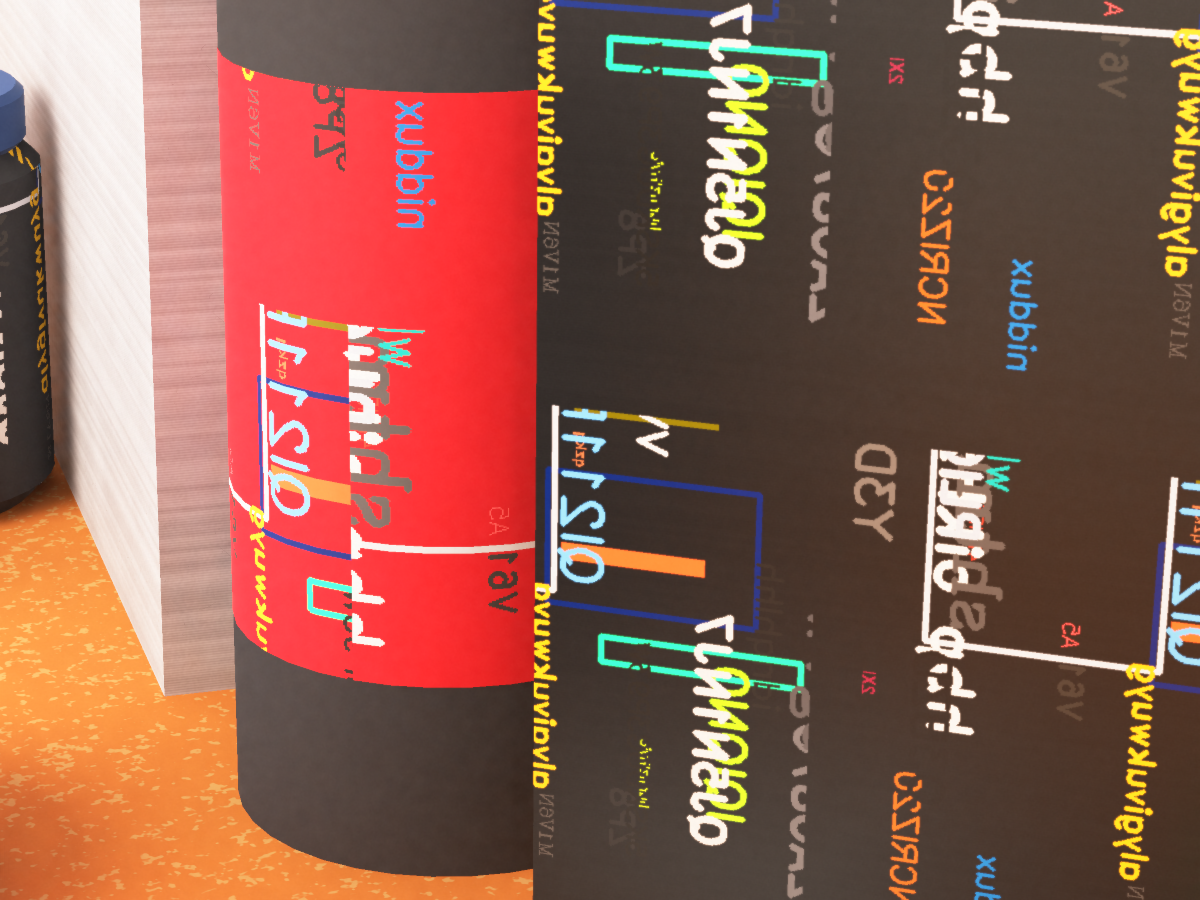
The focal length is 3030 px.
How far away from the viewer does the spot at (1198,885) sit? [centimeters]
=> Around 43.4 centimetres
How far away from the viewer does the spot at (132,707) sit? [centimeters]
=> Around 66.5 centimetres
How far away from the viewer does the spot at (524,761) sit? [centimeters]
=> Around 58.5 centimetres
How far away from the viewer does the spot at (723,164) sit? [centimeters]
=> Around 42.4 centimetres
How far away from the viewer does the spot at (1179,665) sit? [centimeters]
=> Around 42.5 centimetres
How far away from the viewer does the spot at (1092,471) sit? [centimeters]
=> Around 42.1 centimetres
If I'm looking through this camera, how far away is the spot at (136,612)? [centimeters]
=> Around 70.1 centimetres
